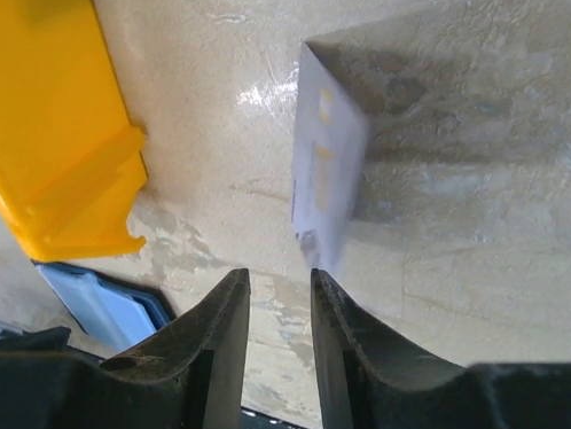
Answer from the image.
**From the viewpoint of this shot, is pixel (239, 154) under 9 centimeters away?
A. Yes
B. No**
B

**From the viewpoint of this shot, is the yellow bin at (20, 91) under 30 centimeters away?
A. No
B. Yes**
B

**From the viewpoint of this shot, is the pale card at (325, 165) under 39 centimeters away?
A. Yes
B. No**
A

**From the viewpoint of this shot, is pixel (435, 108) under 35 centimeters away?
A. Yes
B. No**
A

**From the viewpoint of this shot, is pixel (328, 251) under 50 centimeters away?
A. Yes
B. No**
A

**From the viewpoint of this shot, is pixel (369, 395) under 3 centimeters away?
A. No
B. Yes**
A

